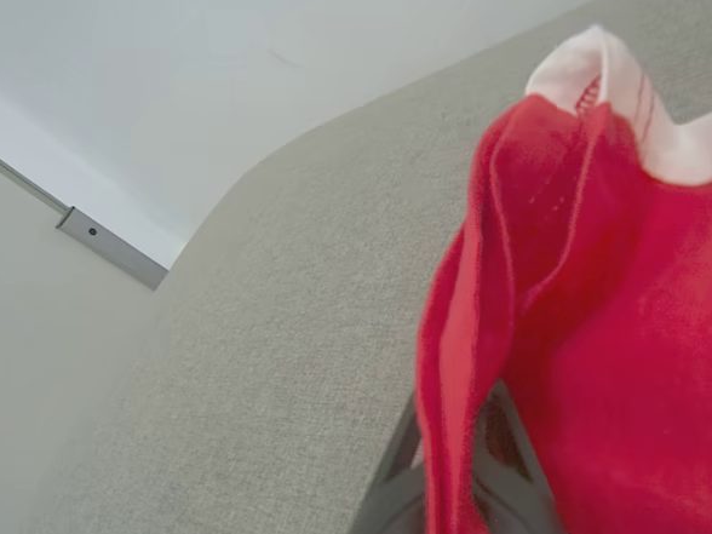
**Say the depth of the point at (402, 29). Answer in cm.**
57.3 cm

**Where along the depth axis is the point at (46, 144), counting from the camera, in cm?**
92.4 cm

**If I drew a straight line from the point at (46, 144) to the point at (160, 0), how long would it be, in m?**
0.340 m

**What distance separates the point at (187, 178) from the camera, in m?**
0.888 m

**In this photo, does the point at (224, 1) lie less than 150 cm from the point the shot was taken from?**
Yes

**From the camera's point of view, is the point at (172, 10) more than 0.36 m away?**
Yes

